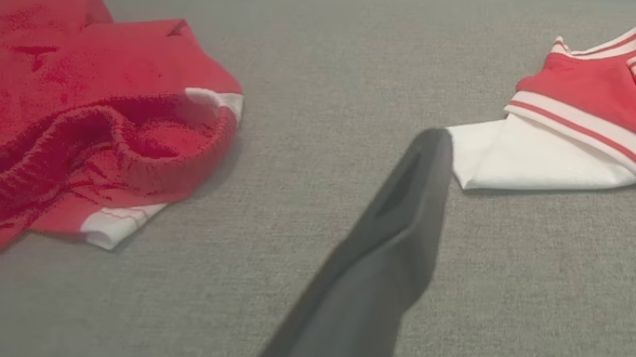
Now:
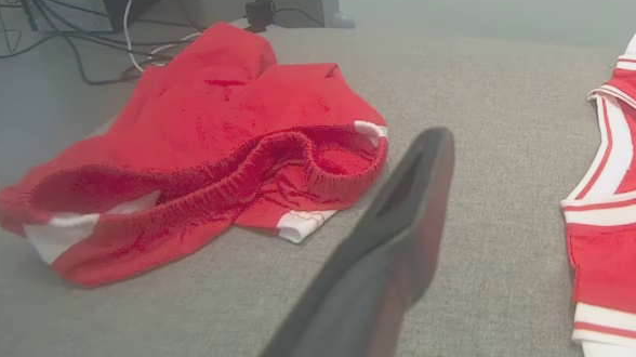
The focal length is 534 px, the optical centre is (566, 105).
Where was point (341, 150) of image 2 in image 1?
[173, 127]
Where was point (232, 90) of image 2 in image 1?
[42, 58]
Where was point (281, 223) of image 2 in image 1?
[87, 225]
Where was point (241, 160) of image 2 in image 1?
[28, 147]
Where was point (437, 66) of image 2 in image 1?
[319, 20]
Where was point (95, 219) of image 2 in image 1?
out of view
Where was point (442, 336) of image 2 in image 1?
out of view
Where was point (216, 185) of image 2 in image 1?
out of view
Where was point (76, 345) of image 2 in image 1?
out of view
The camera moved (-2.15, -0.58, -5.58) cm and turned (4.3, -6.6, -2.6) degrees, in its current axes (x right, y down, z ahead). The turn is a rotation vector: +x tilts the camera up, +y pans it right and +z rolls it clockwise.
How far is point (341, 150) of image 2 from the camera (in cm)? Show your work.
Match in image 1: (173, 127)
Lens distortion: too large to triangulate
Depth by eye ≈ 33.0 cm
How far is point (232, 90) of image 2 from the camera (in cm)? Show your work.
Match in image 1: (42, 58)
Lens distortion: too large to triangulate
Depth by eye ≈ 38.8 cm
